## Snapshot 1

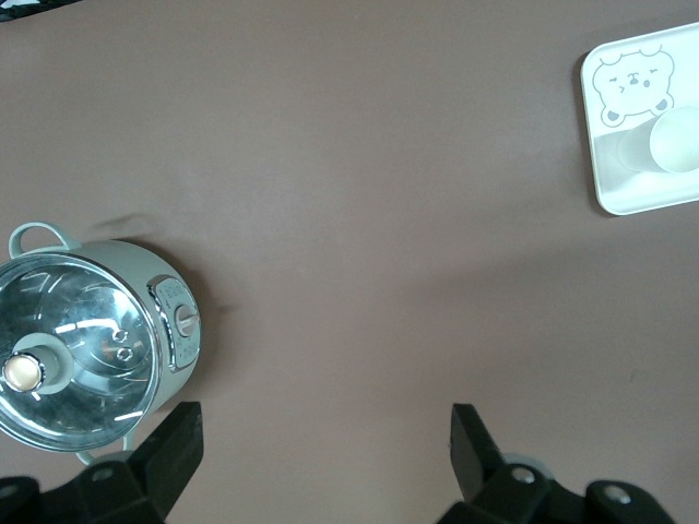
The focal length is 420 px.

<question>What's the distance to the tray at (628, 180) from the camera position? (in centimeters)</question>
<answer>56.2</answer>
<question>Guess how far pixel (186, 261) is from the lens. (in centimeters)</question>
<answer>60.4</answer>
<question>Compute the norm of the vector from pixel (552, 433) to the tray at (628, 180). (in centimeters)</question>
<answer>37.3</answer>
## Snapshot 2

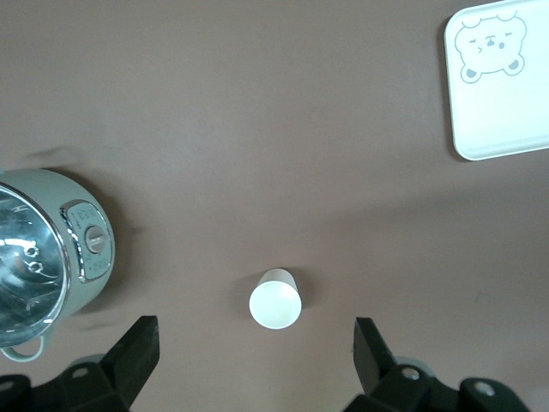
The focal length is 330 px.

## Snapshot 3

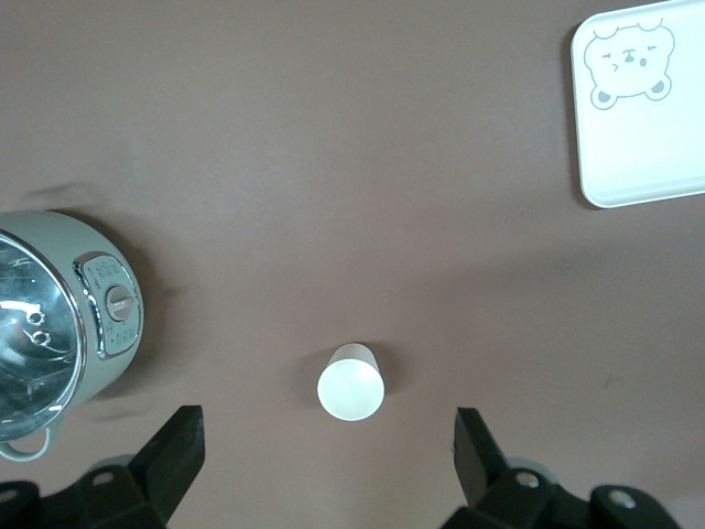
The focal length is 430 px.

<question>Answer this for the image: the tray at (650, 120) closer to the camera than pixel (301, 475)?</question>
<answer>Yes</answer>
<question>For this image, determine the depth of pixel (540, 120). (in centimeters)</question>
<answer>51.3</answer>
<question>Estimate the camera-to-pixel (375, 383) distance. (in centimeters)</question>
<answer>48.6</answer>
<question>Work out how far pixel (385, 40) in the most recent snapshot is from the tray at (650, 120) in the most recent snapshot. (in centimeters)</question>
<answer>33.0</answer>
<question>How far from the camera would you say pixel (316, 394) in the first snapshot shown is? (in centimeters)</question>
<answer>62.4</answer>
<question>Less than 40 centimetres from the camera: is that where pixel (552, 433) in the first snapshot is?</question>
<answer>No</answer>
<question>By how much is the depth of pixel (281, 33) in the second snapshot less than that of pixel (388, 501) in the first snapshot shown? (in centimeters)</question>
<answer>13.8</answer>
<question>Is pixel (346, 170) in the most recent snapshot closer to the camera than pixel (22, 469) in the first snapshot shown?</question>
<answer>Yes</answer>
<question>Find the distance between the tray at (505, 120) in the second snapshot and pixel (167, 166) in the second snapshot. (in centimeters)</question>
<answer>53.8</answer>
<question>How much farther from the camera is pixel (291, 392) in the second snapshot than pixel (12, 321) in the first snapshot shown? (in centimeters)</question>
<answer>10.7</answer>
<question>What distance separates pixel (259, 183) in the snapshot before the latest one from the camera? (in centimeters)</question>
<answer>54.5</answer>
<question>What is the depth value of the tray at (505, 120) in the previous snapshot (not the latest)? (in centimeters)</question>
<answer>50.8</answer>
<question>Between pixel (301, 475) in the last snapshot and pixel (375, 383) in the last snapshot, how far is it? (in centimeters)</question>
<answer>22.5</answer>
